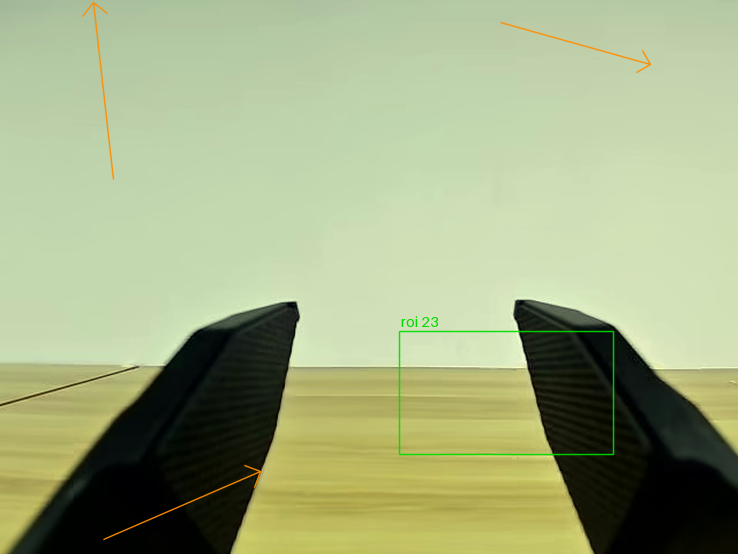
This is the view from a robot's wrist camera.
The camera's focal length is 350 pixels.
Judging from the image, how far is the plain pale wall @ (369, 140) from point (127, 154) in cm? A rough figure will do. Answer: 42 cm
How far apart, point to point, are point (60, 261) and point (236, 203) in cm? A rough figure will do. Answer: 34 cm
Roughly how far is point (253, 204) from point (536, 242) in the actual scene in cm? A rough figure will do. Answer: 49 cm
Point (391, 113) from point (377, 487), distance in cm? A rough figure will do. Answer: 53 cm
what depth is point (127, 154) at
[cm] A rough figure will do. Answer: 61 cm
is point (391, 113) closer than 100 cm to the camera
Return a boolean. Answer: true
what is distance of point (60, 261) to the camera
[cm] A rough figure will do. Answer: 63 cm
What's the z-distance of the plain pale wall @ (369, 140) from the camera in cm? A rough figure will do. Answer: 58 cm
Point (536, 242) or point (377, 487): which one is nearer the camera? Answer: point (377, 487)
